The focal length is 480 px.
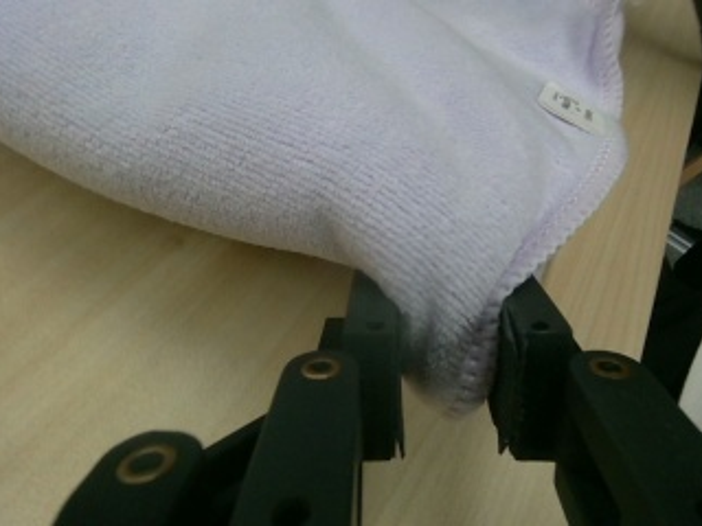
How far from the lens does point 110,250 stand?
13.8cm

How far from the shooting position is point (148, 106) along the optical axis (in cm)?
9.5

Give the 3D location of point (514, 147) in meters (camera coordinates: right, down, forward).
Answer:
(0.040, -0.028, 0.113)

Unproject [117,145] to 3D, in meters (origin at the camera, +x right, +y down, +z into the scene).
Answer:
(-0.044, -0.022, 0.094)

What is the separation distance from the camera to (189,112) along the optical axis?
3.69 inches

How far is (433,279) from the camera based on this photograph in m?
0.088

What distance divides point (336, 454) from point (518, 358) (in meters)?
0.036

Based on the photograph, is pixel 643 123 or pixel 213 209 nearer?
pixel 213 209

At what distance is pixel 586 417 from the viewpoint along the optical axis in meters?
0.061

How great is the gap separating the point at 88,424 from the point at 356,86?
10.1 cm

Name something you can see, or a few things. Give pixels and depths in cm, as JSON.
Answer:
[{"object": "white label", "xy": [569, 106], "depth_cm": 17.8}]

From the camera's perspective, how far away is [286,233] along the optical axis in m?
0.097

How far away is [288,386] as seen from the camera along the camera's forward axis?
0.217 ft

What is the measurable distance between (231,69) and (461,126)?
0.053 metres

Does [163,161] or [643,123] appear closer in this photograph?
[163,161]

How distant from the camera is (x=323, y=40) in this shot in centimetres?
12.1

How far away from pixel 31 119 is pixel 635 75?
28.8cm

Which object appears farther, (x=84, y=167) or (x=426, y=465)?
(x=426, y=465)
